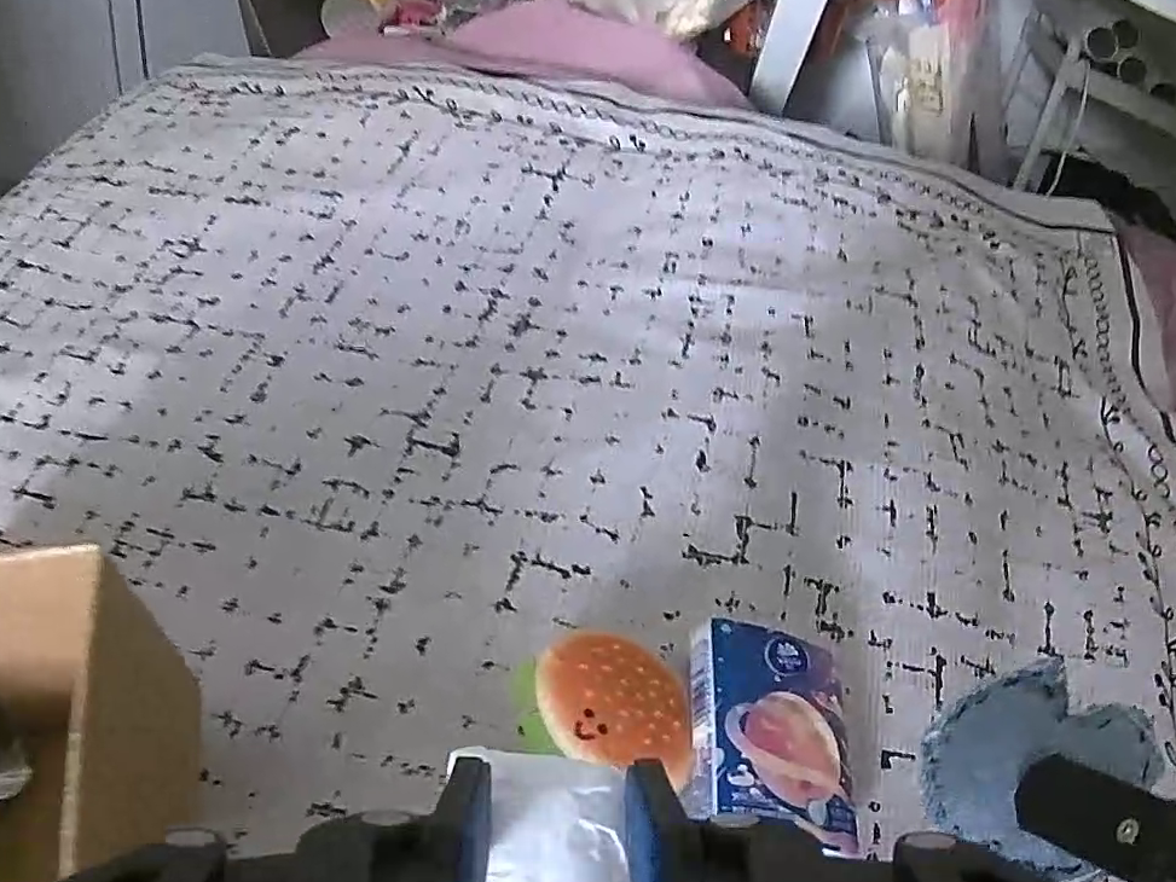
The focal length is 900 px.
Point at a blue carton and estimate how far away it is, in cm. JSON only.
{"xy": [772, 740], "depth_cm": 25.4}
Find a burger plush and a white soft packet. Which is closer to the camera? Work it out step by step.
Burger plush: pixel (615, 700), depth ≈ 25.9 cm
White soft packet: pixel (543, 878), depth ≈ 13.1 cm
Comparison: 13.1 < 25.9
Answer: white soft packet
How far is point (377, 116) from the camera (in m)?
0.539
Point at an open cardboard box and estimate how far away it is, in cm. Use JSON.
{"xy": [126, 679], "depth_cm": 20.7}
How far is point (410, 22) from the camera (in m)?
0.760
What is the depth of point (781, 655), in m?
0.274
